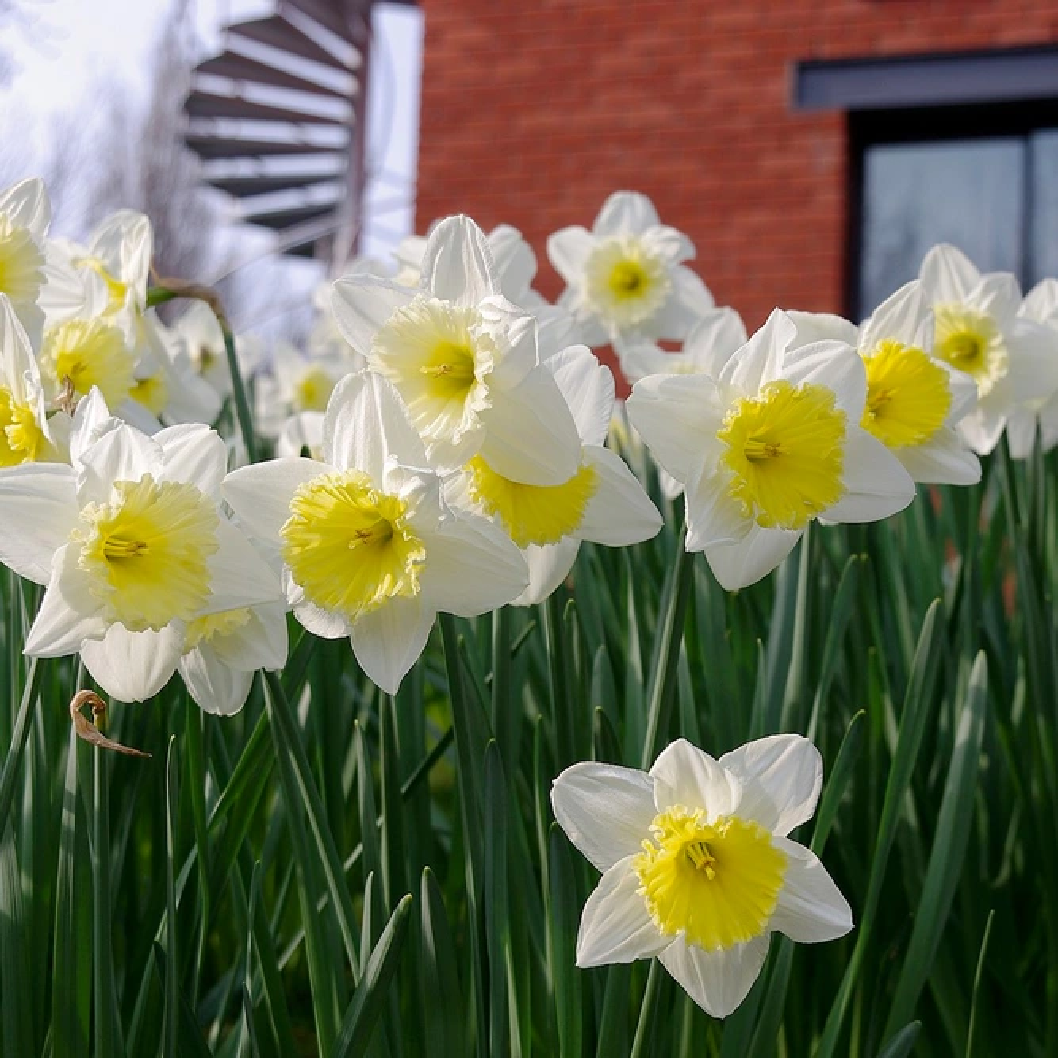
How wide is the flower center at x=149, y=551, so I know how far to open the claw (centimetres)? 4 centimetres
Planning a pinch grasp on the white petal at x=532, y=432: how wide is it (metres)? 0.03 metres
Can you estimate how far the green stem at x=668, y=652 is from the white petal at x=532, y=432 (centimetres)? 10 centimetres
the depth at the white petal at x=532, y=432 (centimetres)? 60 centimetres
